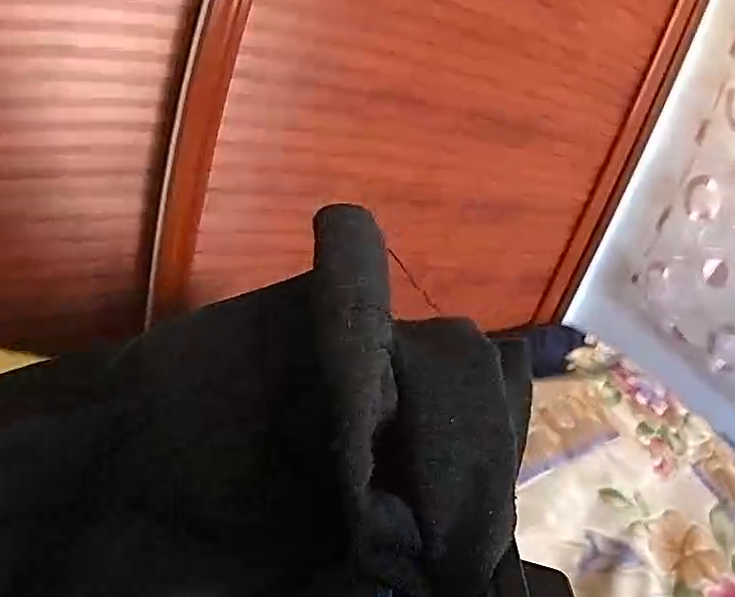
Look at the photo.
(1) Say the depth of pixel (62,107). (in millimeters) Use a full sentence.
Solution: Along the camera's viewing axis, pixel (62,107) is 554 millimeters out.
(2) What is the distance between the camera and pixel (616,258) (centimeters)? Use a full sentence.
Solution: Relative to the camera, pixel (616,258) sits at a depth of 149.1 centimeters.
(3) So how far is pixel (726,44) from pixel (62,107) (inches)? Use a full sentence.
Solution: Between pixel (726,44) and pixel (62,107), the distance is 52.6 inches.
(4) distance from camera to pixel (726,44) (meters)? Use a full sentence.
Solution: From where the picture was taken, pixel (726,44) is about 1.167 meters away.
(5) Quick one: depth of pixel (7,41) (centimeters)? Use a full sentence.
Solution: From the lens, pixel (7,41) is about 47.3 centimeters away.
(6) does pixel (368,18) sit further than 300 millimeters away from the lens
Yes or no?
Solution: Yes.
